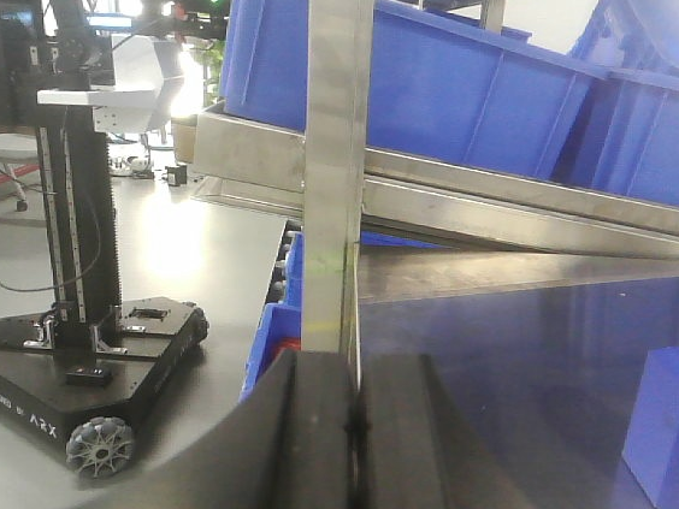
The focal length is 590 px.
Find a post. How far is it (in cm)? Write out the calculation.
Position in the image: (332, 171)
Edge pixels: (305, 176), (363, 178)
Size in the image = √((363 - 305)² + (178 - 176)²) = 58 px
Actual size ≈ 6.2 cm
Depth = focal length · actual size / size in the image = 590 · 6.2 / 58 = 63.1 cm
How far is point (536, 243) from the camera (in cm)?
68.0
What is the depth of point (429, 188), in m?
0.673
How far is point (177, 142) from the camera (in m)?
0.663
